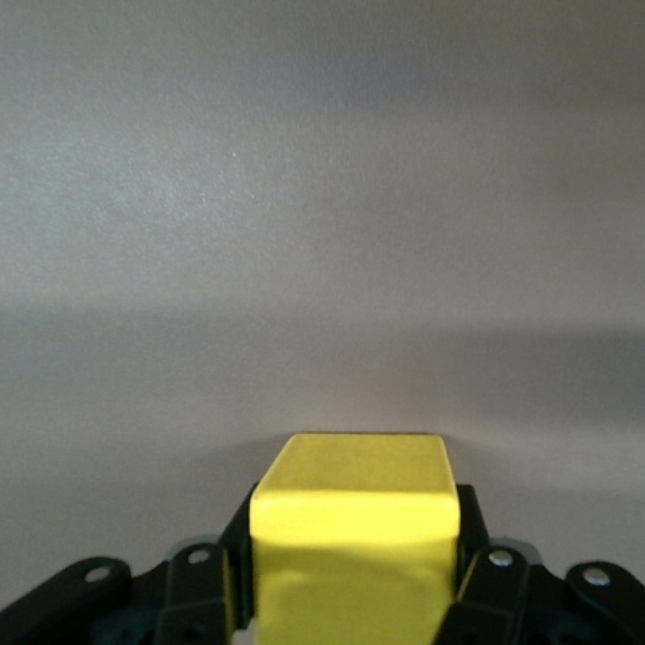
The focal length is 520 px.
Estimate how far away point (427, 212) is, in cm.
16.2
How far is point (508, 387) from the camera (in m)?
0.17
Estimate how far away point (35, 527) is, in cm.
17.1
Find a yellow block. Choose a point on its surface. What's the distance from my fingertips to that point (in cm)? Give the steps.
Where the fingertips would meet: at (366, 513), depth ≈ 16.4 cm
Yellow block: at (358, 511), depth ≈ 12.4 cm
Ahead = object depth − fingertip depth = 12.4 − 16.4 = -4.0 cm
Right of the fingertips ≈ 0.1 cm
Down from the fingertips ≈ -1.5 cm
Distance = √(ahead² + right² + down²) = √((-4.0)² + 0.1² + (-1.5)²) = 4.3 cm
